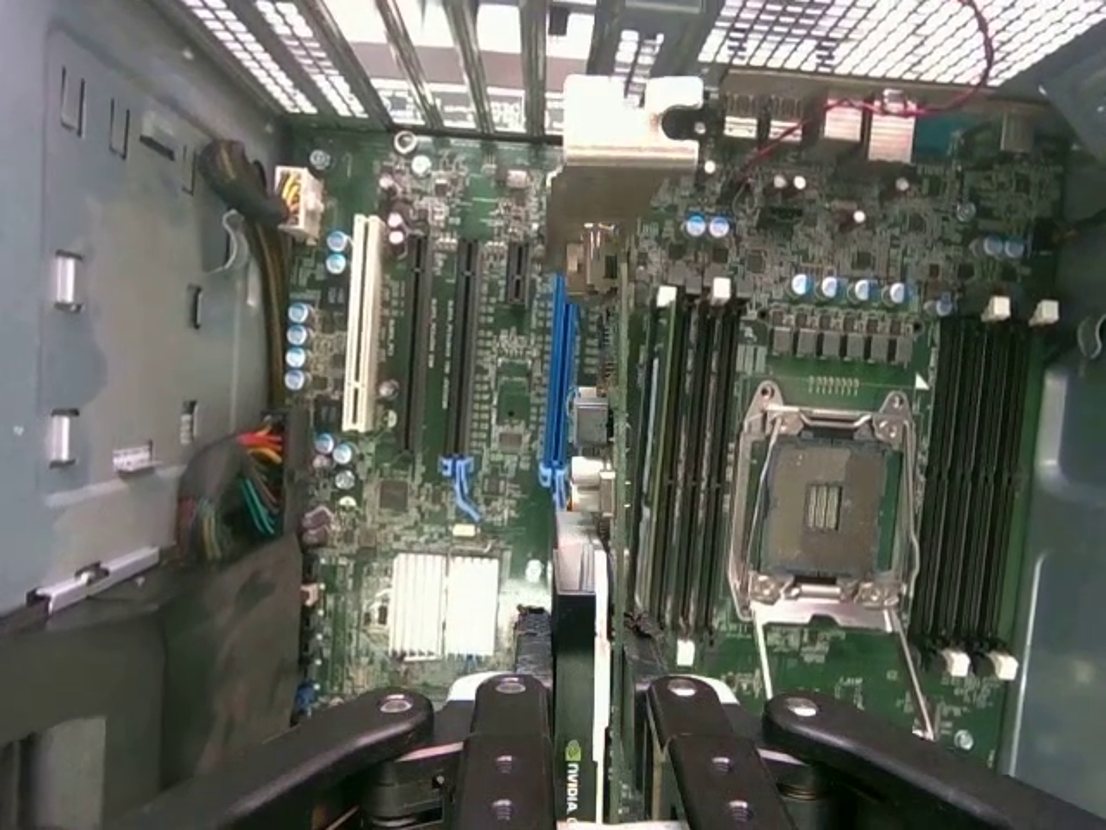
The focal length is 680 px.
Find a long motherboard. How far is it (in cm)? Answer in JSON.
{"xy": [804, 367], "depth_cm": 28.6}
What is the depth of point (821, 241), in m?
0.283
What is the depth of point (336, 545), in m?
0.288
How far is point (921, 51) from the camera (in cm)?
22.2
